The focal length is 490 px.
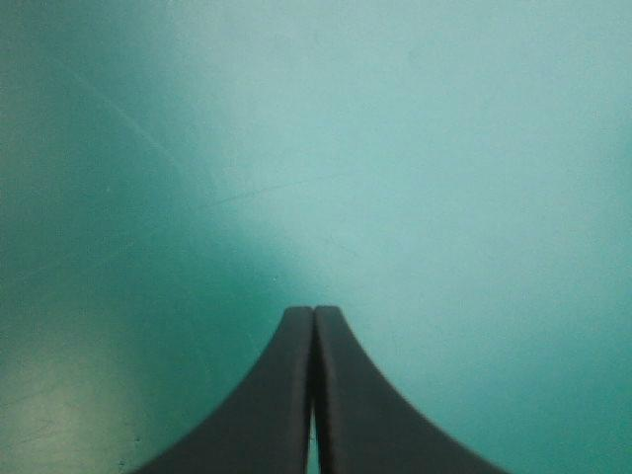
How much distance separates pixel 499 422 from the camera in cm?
27.2

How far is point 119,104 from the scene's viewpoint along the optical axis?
269mm

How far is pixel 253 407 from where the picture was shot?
0.075 m

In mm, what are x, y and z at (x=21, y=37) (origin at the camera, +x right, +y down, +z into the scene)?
(-158, -95, 268)

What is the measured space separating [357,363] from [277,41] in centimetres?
22.9

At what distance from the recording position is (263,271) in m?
0.268

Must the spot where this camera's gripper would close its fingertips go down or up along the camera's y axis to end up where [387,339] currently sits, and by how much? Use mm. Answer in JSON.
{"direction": "down", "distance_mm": 38}

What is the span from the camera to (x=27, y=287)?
258mm

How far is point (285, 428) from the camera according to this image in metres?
0.069

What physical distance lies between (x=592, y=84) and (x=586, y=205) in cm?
7.2

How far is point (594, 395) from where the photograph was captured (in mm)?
277

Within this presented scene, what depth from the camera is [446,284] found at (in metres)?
0.275

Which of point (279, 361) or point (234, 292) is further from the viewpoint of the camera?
point (234, 292)

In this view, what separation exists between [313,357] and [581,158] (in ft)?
0.830

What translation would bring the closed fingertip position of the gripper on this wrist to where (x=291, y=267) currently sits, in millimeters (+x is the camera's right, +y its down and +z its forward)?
(-13, -1, 149)

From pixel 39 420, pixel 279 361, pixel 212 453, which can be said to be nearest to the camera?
pixel 212 453

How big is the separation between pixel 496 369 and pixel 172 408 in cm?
17.7

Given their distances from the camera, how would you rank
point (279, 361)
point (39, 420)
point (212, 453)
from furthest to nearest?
point (39, 420) → point (279, 361) → point (212, 453)

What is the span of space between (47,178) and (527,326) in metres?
0.275

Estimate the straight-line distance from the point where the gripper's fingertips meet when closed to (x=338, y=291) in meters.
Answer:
0.151

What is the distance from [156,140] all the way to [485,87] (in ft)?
0.623

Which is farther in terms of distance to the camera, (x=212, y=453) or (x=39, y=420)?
(x=39, y=420)

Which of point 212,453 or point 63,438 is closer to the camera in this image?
point 212,453

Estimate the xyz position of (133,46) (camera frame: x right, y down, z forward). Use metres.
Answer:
(-0.099, -0.092, 0.272)

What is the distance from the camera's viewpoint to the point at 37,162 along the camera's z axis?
26.3cm

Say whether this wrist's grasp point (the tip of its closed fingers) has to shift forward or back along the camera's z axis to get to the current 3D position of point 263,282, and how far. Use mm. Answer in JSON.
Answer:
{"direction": "forward", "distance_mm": 147}

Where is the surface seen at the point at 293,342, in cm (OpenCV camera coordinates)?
(-0.4, 2.6, 9.6)
